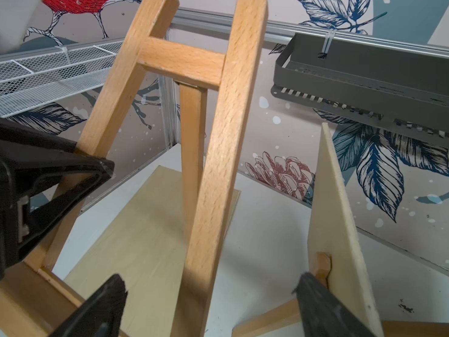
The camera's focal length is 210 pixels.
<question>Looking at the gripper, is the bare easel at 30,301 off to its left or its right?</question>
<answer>left</answer>
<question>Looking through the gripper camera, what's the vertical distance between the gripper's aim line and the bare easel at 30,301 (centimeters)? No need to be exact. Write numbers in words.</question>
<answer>down by five centimetres</answer>
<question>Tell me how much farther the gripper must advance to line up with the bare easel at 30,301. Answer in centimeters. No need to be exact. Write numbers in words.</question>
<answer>two centimetres</answer>
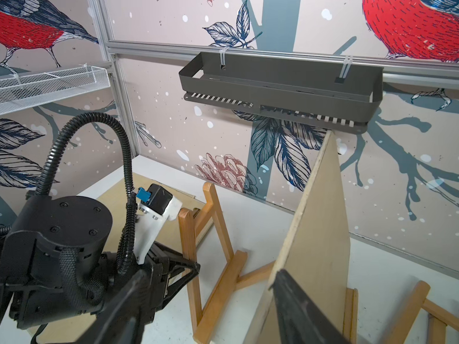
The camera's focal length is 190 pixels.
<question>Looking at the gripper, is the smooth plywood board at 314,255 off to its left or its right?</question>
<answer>right</answer>
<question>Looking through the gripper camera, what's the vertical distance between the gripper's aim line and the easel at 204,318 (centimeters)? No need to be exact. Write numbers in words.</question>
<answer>down by thirty-two centimetres</answer>
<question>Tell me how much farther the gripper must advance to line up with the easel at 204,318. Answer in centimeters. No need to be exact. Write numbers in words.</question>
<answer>fifteen centimetres</answer>
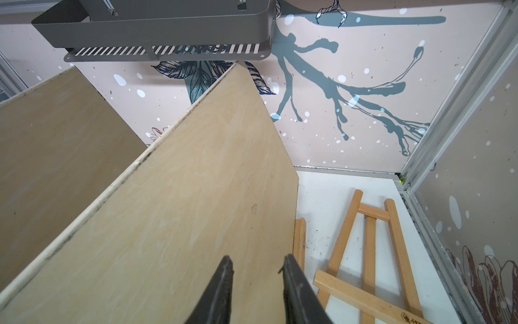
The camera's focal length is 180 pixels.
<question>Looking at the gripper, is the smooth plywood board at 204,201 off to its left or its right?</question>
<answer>left</answer>
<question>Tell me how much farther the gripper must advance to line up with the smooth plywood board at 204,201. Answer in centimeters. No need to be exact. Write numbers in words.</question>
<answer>eight centimetres</answer>
